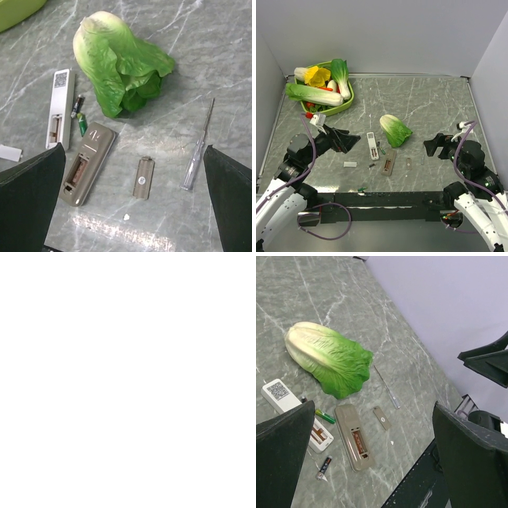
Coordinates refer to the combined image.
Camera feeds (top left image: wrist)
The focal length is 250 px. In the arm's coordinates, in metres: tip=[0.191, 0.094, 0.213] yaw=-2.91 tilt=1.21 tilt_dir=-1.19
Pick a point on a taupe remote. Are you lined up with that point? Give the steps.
Taupe remote: at (86, 162)
Spot straight below the gripper: (198, 178)
Gap right in the image ≈ -0.168 m
Gap up in the image ≈ 0.028 m
Image right, in the arm's axes = (cos(yaw), sin(yaw)) = (cos(-2.91), sin(-2.91)) = (-0.973, -0.230)
Image up, in the arm's axes = (-sin(yaw), cos(yaw)) = (0.230, -0.973)
Move = gap right × image right + gap up × image up = -0.168 × (-0.973, -0.230) + 0.028 × (0.230, -0.973) = (0.170, 0.011) m
Target = tip + move = (0.191, 0.094) + (0.170, 0.011) = (0.361, 0.105) m
Length of the move = √(0.170² + 0.011²) = 0.170 m
Lined up (within 0.02 m)? 0.170 ≥ 0.02, so no
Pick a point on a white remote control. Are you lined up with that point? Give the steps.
White remote control: at (60, 108)
Spot straight below the gripper: (198, 178)
Gap right in the image ≈ -0.227 m
Gap up in the image ≈ 0.126 m
Image right, in the arm's axes = (cos(yaw), sin(yaw)) = (cos(-2.91), sin(-2.91)) = (-0.973, -0.230)
Image up, in the arm's axes = (-sin(yaw), cos(yaw)) = (0.230, -0.973)
Move = gap right × image right + gap up × image up = -0.227 × (-0.973, -0.230) + 0.126 × (0.230, -0.973) = (0.250, -0.070) m
Target = tip + move = (0.191, 0.094) + (0.250, -0.070) = (0.441, 0.024) m
Length of the move = √(0.250² + (-0.070)²) = 0.260 m
Lined up (within 0.02 m)? 0.260 ≥ 0.02, so no
